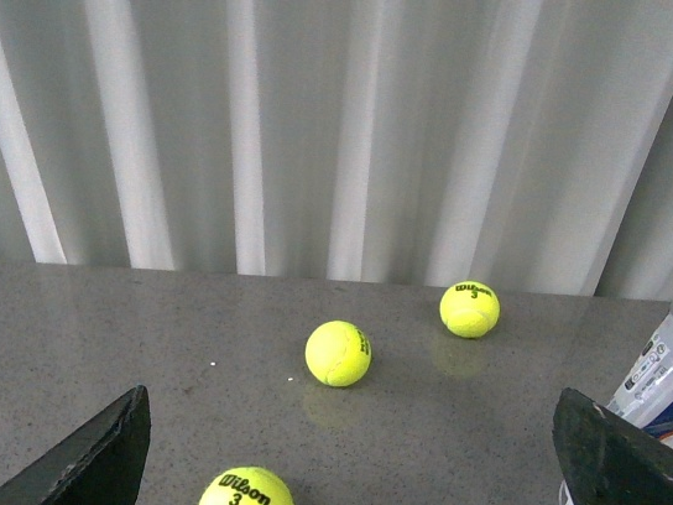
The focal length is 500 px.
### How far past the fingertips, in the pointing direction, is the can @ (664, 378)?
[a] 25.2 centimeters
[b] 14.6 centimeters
[b] 14.6 centimeters

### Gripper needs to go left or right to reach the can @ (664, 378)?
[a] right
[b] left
[a] right

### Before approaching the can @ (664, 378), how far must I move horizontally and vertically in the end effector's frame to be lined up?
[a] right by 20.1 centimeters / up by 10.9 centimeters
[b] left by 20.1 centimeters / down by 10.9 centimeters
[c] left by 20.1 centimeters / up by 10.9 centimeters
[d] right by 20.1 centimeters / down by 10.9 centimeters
[d] right by 20.1 centimeters / down by 10.9 centimeters

